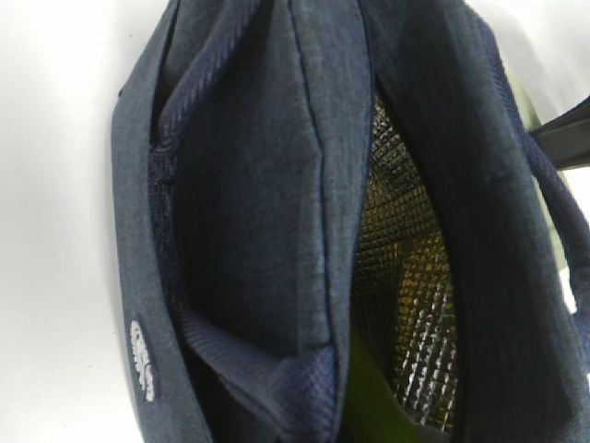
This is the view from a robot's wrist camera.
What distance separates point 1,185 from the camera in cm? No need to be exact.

23 cm

